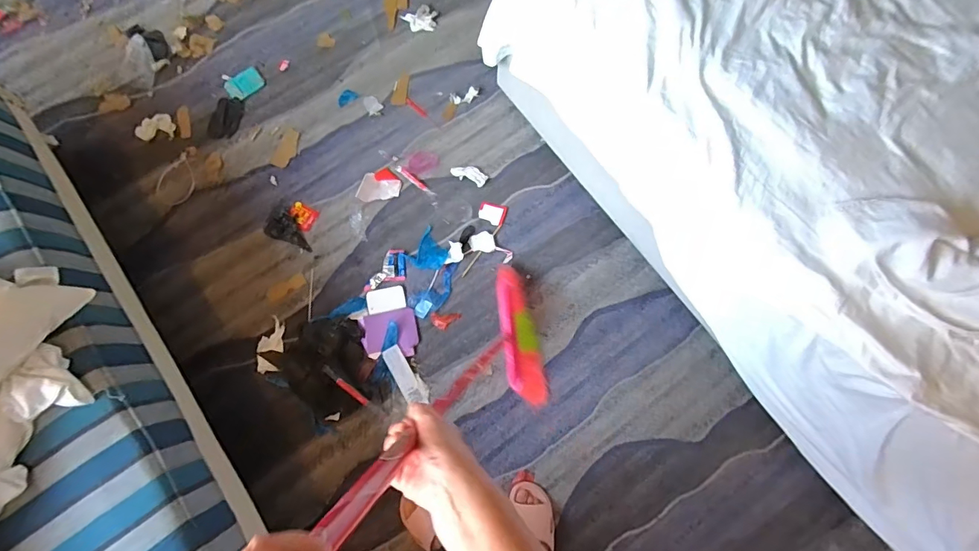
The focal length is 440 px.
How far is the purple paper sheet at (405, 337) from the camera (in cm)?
115.5
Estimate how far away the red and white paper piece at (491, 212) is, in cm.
126.9
